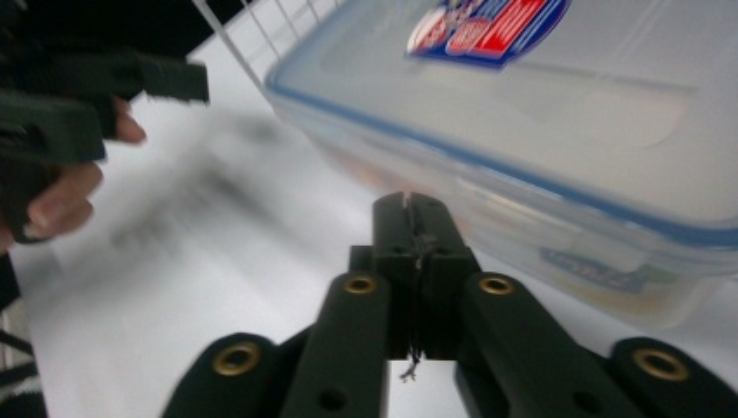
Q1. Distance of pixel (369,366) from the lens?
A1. approximately 5.6 cm

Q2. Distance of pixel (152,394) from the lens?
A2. approximately 20.2 cm

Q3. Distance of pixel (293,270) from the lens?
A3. approximately 21.5 cm

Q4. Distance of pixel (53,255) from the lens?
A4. approximately 31.5 cm

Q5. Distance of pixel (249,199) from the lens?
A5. approximately 26.5 cm

